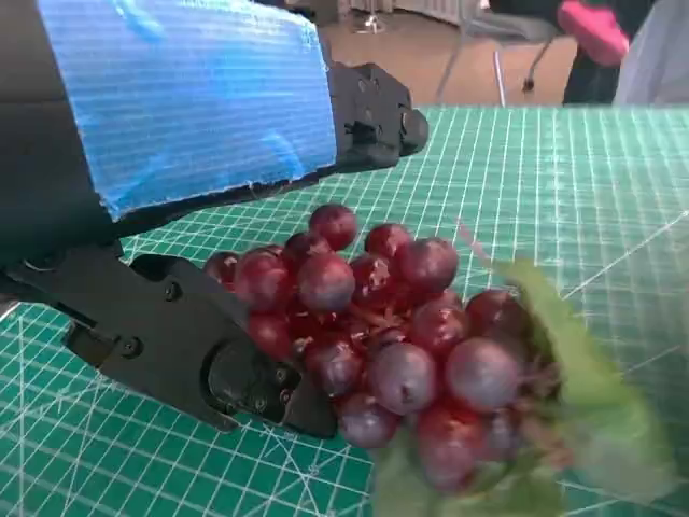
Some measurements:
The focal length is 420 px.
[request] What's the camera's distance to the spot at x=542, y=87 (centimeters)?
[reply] 211.4 centimeters
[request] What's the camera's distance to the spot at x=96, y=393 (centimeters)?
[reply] 16.9 centimeters
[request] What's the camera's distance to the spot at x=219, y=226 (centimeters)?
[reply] 24.9 centimeters
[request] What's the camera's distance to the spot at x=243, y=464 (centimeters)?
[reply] 14.0 centimeters
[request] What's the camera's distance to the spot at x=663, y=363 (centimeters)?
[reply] 15.0 centimeters
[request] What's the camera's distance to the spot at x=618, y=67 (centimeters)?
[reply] 137.3 centimeters
